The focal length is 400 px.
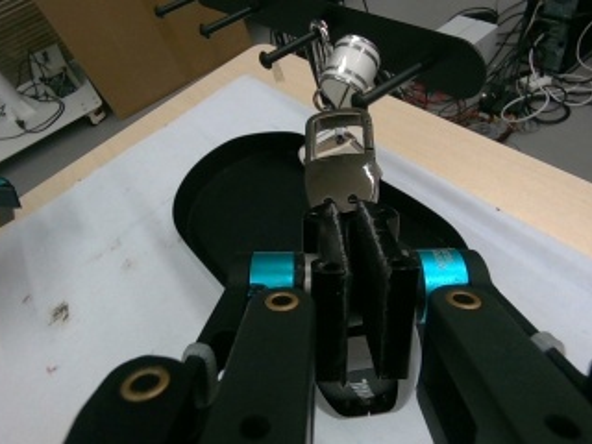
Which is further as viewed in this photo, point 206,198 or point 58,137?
point 58,137

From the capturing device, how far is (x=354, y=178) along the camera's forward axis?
135 millimetres

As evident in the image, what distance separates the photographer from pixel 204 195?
42.3cm

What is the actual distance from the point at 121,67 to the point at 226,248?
1617 millimetres

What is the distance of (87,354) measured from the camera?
34.1cm

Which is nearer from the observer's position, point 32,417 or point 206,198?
point 32,417

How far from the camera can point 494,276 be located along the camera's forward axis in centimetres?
29.3

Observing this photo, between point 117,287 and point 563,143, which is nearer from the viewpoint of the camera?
point 117,287

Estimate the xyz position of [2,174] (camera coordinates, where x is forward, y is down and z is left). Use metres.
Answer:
(1.774, -0.206, 1.281)

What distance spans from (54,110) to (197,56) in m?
0.692

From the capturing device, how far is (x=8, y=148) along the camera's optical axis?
5.682 ft

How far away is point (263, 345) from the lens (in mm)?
60

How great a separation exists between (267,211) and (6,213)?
1.224 feet

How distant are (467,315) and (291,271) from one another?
35mm

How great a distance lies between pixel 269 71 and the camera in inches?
21.62

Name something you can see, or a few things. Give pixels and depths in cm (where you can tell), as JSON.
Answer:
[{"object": "rack peg", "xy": [389, 82], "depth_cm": 15.4}, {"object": "silver cylinder", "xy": [345, 61], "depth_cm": 16.5}, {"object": "metal keyring clasp", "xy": [339, 167]}]

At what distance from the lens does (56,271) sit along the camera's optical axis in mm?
415

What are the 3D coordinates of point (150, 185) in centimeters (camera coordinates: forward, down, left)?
(45.9, -4.1, 16.4)
